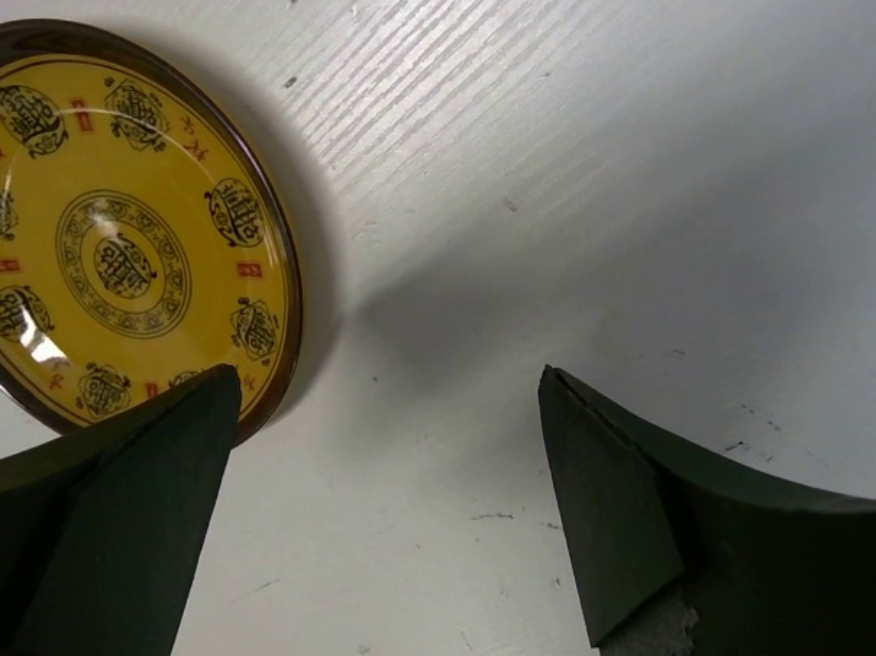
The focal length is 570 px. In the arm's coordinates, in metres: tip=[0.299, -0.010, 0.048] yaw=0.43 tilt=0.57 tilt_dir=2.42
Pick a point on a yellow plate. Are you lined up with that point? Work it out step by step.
Yellow plate: pixel (125, 258)
Where the gripper would land: (424, 327)
Gap right in the image ≈ -0.107 m
Gap up in the image ≈ 0.016 m
Image right, in the arm's axes = (cos(yaw), sin(yaw)) = (cos(0.43), sin(0.43)) = (0.909, 0.417)
Image up, in the arm's axes = (-sin(yaw), cos(yaw)) = (-0.417, 0.909)
Move = gap right × image right + gap up × image up = -0.107 × (0.909, 0.417) + 0.016 × (-0.417, 0.909) = (-0.104, -0.030) m
Goal = tip + move = (0.299, -0.010) + (-0.104, -0.030) = (0.195, -0.040) m
Distance to move = √((-0.104)² + (-0.030)²) = 0.108 m
Lined up (within 0.02 m)? 0.108 ≥ 0.02, so no
